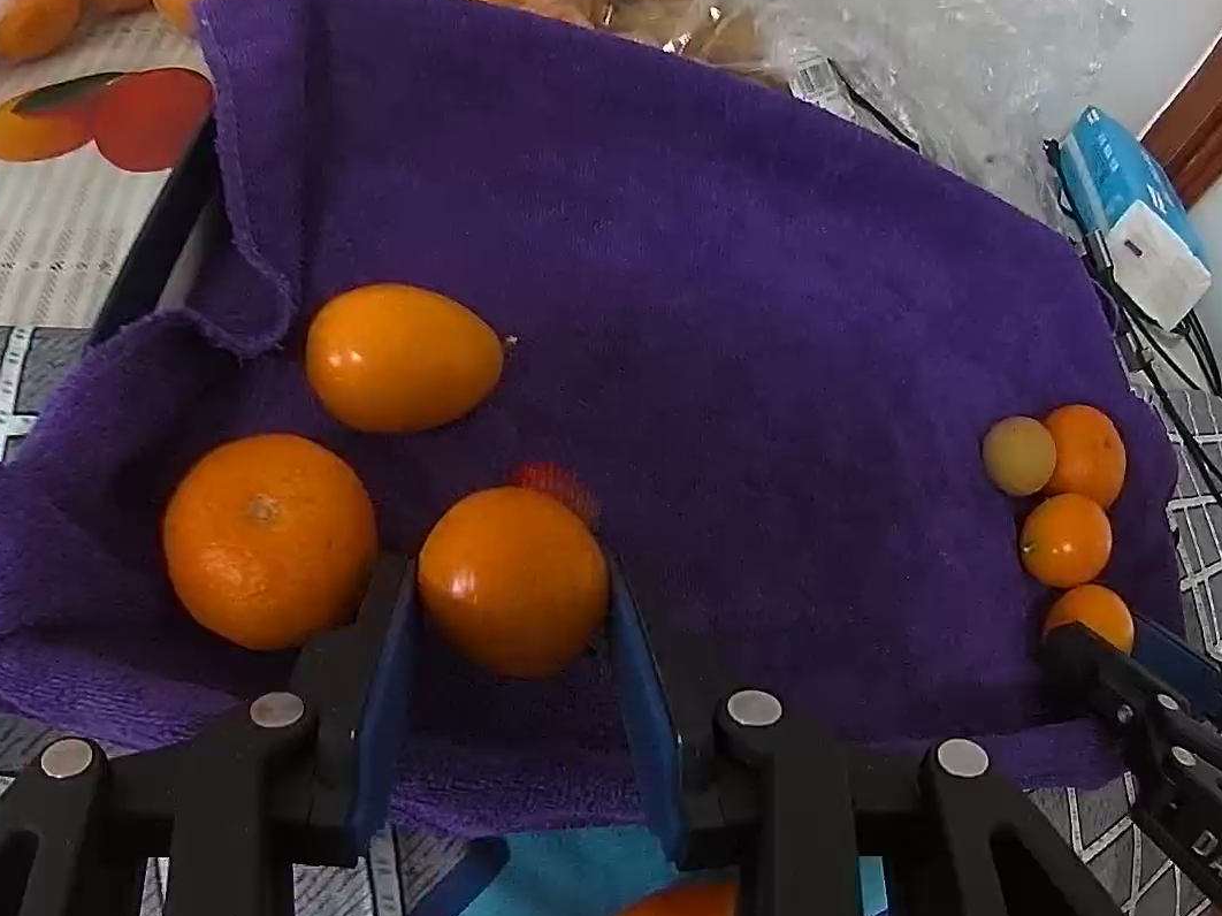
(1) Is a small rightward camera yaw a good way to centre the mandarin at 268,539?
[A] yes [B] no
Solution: [B] no
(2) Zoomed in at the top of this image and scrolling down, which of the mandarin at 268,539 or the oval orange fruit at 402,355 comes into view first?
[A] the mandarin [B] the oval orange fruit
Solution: [B] the oval orange fruit
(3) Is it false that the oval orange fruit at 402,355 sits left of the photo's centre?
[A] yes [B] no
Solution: [B] no
